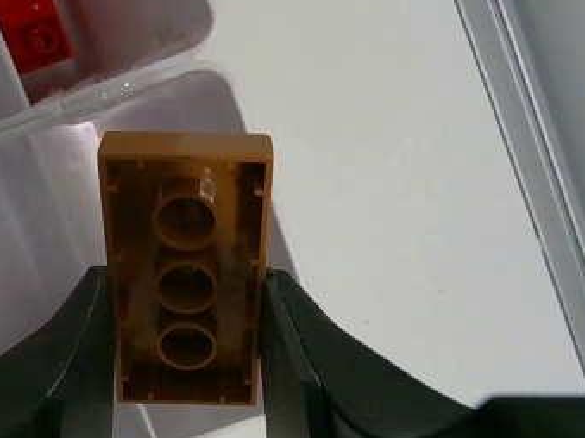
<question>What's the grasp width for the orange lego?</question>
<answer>I'd put it at 1.2 inches.</answer>
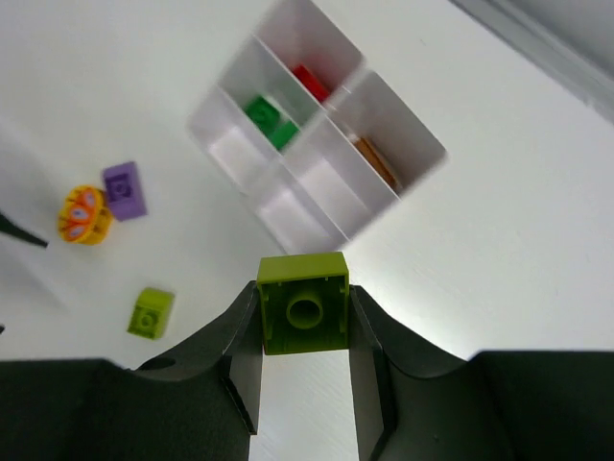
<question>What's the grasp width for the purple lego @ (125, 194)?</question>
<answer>I'd put it at 1.5 inches.</answer>
